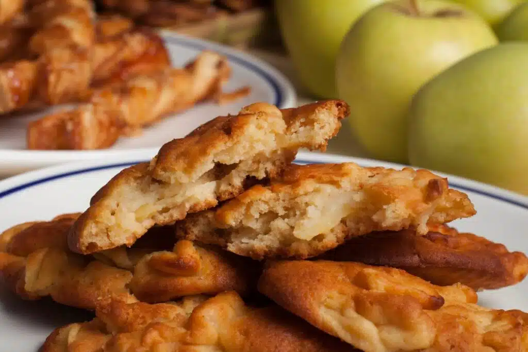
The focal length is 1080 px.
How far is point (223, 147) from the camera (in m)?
0.286
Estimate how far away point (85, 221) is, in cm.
28.6
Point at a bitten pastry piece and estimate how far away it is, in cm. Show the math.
Position in the image: (325, 209)
Edges: (177, 230), (464, 194)
Size in the image = sqrt((464 - 177)^2 + (230 - 194)^2) = 289 px
Physical size ≈ 7.7 cm
Distance = focal length * physical size / size in the image = 1080 * 7.7 / 289 = 28.8 cm
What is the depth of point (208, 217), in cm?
29.1
